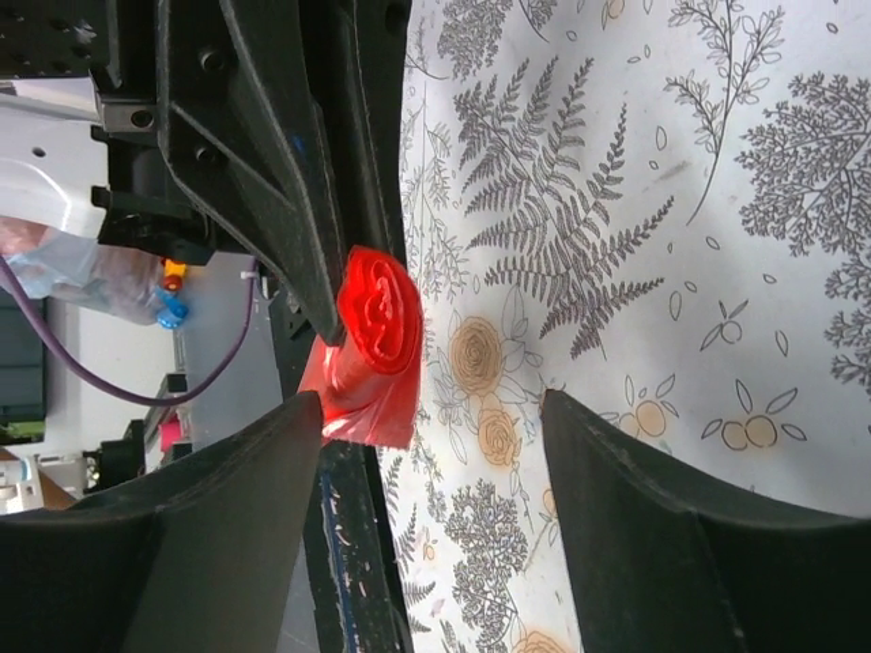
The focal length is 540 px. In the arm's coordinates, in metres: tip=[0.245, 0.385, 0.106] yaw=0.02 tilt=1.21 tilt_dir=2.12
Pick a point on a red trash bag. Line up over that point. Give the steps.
Red trash bag: at (364, 380)
Spot straight below the gripper: (431, 401)
Gap right in the picture ≈ 0.003 m
Gap up in the picture ≈ 0.006 m
Picture right, in the arm's axes = (cos(yaw), sin(yaw)) = (cos(0.02), sin(0.02)) = (1.000, 0.020)
Picture up, in the arm's axes = (-sin(yaw), cos(yaw)) = (-0.020, 1.000)
Move = gap right × picture right + gap up × picture up = 0.003 × (1.000, 0.020) + 0.006 × (-0.020, 1.000) = (0.003, 0.006) m
Goal = tip + move = (0.245, 0.385) + (0.003, 0.006) = (0.248, 0.391) m
Distance to move = √(0.003² + 0.006²) = 0.007 m
Lined up before the move (within 0.02 m)? 0.007 < 0.02, so yes
